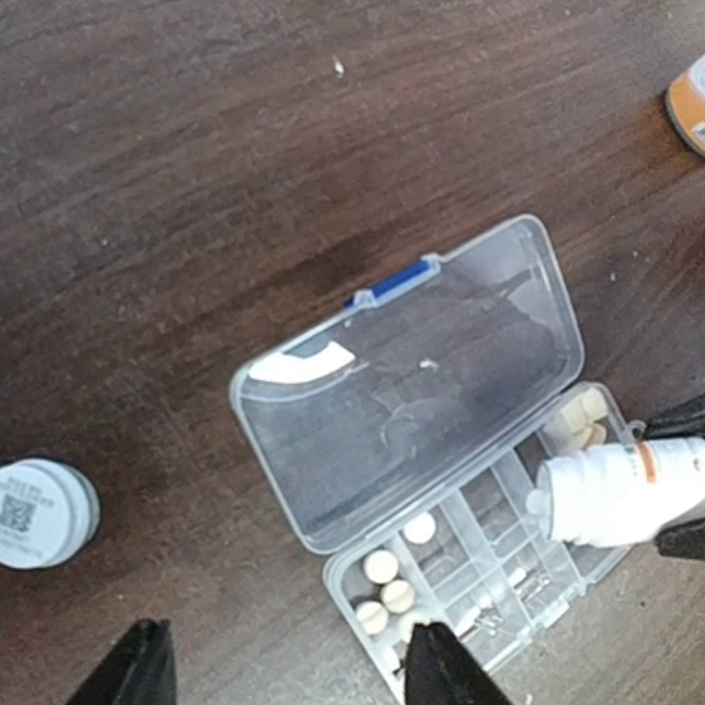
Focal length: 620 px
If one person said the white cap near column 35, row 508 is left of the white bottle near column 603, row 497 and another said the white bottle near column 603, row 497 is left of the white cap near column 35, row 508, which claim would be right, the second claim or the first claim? The first claim
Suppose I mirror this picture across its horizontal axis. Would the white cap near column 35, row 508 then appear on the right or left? Left
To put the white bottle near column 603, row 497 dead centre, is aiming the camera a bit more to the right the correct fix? Yes
